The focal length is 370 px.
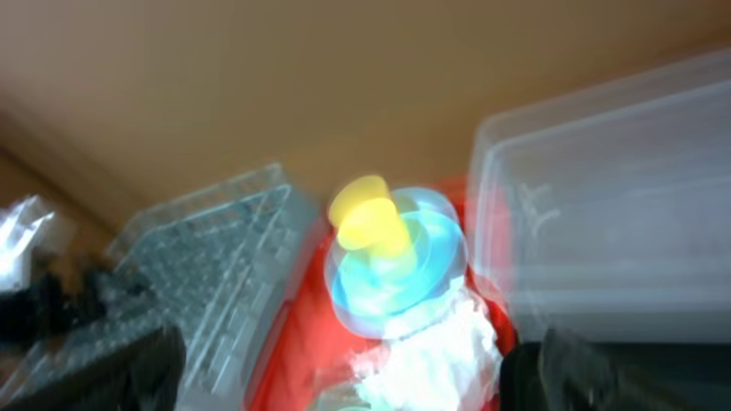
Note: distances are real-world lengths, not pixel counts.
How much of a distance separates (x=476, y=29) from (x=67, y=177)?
1010mm

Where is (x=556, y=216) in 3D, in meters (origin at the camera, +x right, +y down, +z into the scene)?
(0.209, 0.013, 0.395)

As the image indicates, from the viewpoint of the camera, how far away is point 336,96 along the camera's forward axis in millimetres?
650

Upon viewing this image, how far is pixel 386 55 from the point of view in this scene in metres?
0.577

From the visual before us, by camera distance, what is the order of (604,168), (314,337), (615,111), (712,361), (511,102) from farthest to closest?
(511,102), (314,337), (604,168), (615,111), (712,361)

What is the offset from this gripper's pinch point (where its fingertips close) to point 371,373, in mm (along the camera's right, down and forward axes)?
(10, 137, 278)

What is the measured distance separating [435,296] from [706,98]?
0.939 feet

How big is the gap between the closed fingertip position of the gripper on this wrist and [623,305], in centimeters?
24.2

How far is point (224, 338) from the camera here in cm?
44.0

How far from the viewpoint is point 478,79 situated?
1.876 ft

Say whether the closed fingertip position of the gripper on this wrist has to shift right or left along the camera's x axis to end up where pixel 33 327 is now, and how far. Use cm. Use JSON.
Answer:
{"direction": "left", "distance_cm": 27.1}

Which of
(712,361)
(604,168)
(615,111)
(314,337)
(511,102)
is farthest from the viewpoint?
(511,102)

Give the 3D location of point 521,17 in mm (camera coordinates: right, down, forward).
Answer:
(216, -253, 498)

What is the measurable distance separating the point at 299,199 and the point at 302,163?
21.0cm

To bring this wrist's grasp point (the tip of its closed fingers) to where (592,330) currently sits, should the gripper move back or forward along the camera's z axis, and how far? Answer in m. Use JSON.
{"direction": "forward", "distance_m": 0.190}

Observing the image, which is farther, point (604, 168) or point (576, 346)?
point (604, 168)

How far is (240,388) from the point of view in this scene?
0.437 meters

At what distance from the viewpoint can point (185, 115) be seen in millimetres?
758

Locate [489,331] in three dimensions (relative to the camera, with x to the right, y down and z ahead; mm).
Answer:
(118, 118, 341)

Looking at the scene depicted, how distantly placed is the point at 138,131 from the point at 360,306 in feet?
2.255

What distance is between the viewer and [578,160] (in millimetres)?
364

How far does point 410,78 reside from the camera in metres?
0.595

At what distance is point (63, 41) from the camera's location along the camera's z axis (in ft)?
2.285

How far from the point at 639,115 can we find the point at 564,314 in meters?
0.184

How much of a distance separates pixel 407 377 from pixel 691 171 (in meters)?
0.325

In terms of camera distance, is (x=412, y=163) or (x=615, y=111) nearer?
(x=615, y=111)
